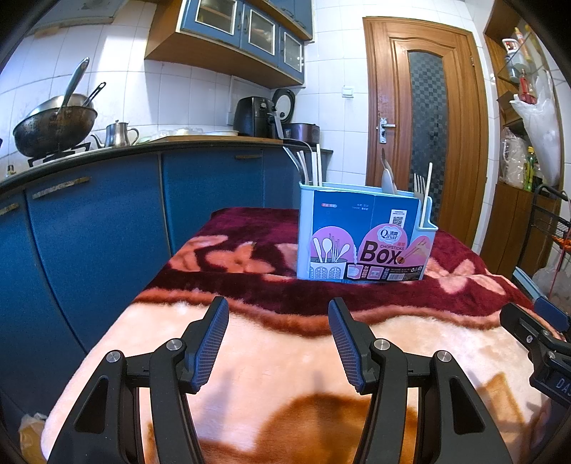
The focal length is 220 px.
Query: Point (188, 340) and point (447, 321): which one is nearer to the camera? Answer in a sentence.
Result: The nearer to the camera, of point (188, 340) and point (447, 321), is point (188, 340).
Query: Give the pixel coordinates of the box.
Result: (364, 236)
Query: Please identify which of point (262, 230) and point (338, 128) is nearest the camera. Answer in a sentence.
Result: Of point (262, 230) and point (338, 128), nearest the camera position is point (262, 230).
